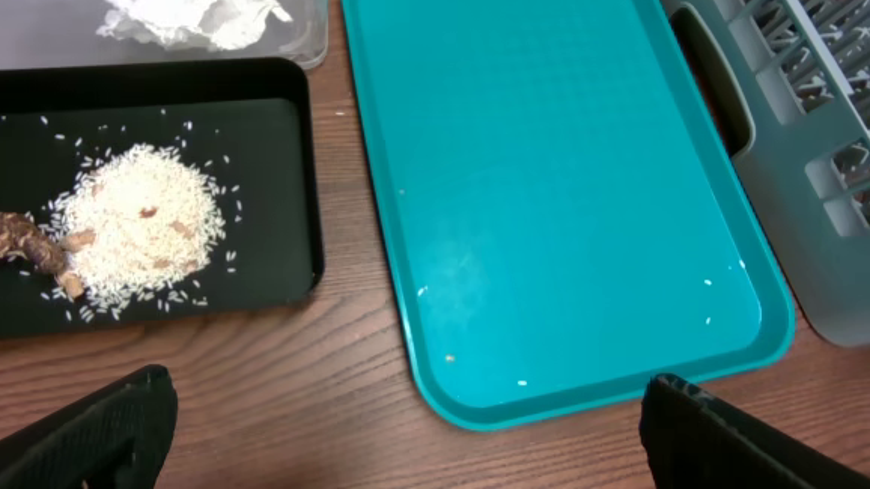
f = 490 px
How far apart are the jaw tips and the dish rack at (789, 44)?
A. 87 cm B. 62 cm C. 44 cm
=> C
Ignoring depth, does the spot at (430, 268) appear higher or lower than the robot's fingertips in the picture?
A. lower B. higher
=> B
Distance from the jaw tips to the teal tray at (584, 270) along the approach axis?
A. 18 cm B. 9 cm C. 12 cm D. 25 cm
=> D
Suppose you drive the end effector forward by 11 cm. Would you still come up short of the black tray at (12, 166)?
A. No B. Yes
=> B
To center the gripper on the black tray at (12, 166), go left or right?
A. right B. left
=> B
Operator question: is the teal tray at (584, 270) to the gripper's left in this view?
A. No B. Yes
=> A
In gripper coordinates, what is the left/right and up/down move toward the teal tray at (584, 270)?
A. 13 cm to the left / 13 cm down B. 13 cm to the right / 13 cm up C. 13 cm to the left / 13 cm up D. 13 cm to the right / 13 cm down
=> D
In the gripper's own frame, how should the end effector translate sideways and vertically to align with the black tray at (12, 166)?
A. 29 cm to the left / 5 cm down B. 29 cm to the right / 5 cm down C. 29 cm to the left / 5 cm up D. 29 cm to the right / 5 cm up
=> A
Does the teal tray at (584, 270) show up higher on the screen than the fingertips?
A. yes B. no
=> A
